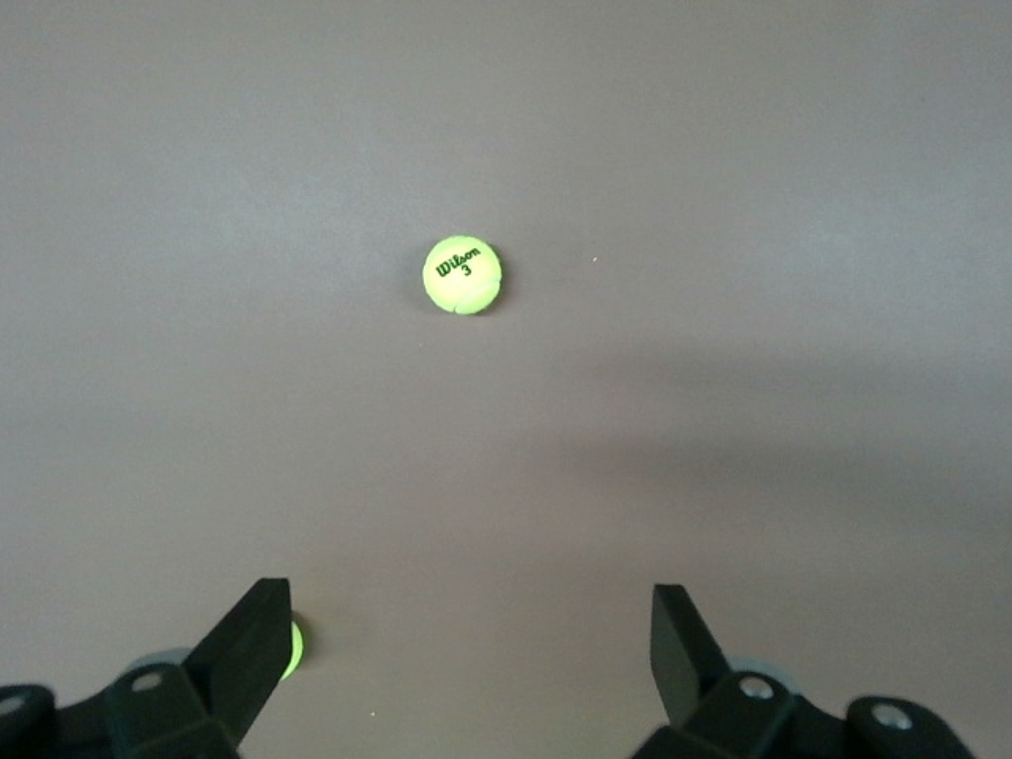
- Could a parallel gripper set to 3 cm close around the yellow-green tennis ball at [462, 272]? (yes/no)
- No
- Quick one: depth of the yellow-green tennis ball at [462, 272]? [centimeters] Tell me briefly.
- The yellow-green tennis ball at [462, 272] appears at a camera distance of 51.7 cm.
